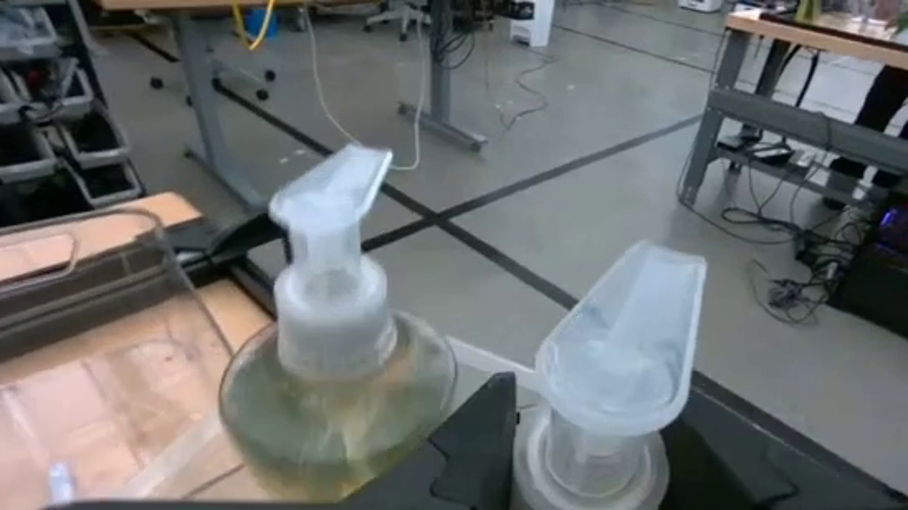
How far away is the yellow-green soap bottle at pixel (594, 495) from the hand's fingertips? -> 0.031 m
